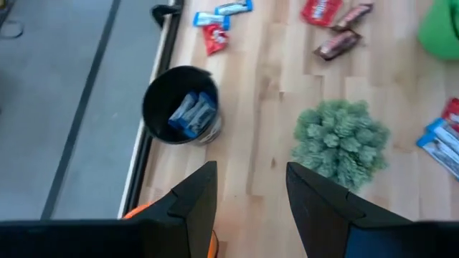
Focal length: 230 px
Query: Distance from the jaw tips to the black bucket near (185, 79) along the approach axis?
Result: 37.4 cm
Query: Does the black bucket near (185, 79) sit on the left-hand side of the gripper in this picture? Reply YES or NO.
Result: YES
